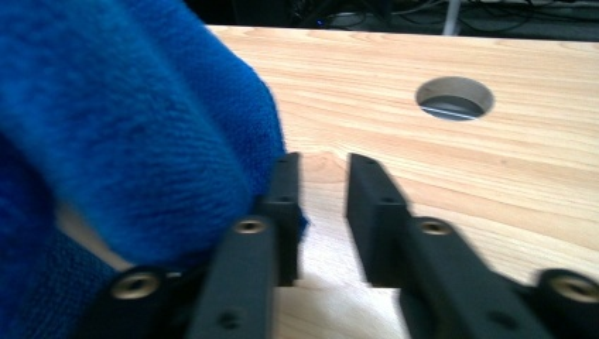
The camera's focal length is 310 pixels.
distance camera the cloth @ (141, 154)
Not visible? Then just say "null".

7.7 centimeters

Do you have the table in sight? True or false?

True

